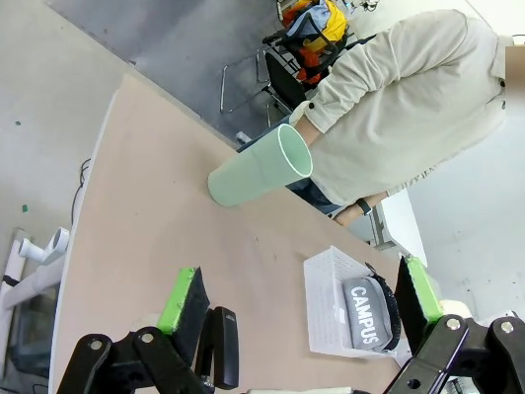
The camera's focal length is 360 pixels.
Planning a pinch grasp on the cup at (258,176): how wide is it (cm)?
7.4 centimeters

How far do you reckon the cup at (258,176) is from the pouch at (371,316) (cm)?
49.5 centimeters

